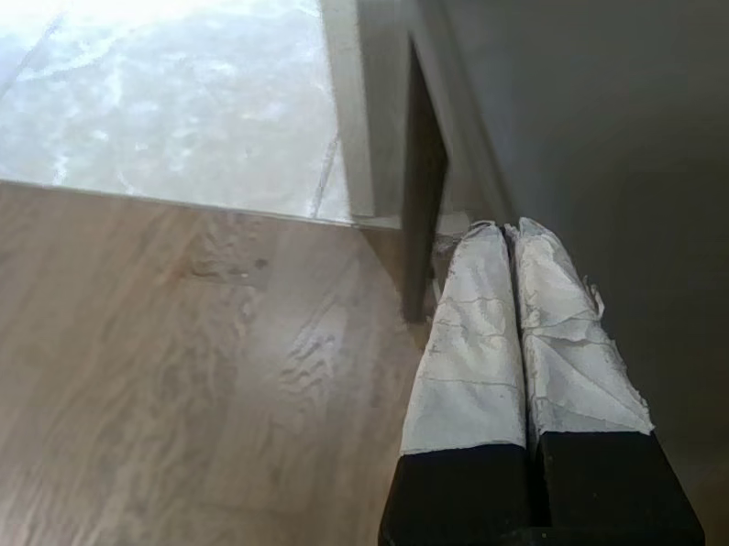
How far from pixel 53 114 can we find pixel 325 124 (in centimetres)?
48.5

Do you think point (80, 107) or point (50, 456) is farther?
point (80, 107)

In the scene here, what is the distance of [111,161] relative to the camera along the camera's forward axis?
3.577 ft

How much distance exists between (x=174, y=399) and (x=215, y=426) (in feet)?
0.231

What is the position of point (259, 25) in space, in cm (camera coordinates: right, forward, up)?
(-20.9, 126.7, 51.1)

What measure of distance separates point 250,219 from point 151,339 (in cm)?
24.2

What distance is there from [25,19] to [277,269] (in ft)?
2.679

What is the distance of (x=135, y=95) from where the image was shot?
1.171 metres

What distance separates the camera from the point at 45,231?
101.8cm

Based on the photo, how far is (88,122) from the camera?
114.3 centimetres

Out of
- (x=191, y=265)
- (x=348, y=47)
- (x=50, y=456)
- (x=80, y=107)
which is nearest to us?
(x=348, y=47)

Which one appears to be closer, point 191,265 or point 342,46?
point 342,46

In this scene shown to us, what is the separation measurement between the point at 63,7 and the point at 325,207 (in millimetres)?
760

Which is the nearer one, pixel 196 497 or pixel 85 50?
pixel 196 497

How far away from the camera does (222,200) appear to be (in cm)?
103.2

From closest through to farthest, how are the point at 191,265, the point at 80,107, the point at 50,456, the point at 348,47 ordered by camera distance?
the point at 348,47
the point at 50,456
the point at 191,265
the point at 80,107

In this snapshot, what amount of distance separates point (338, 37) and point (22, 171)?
2.208 ft

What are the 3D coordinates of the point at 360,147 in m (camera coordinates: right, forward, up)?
(-0.002, 0.858, 0.180)

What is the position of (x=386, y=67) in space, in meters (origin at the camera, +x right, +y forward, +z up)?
(0.033, 0.832, 0.287)

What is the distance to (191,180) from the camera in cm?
105.6

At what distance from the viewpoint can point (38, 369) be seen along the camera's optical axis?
895mm

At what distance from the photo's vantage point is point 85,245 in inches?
39.42

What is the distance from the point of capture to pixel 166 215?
1023 mm
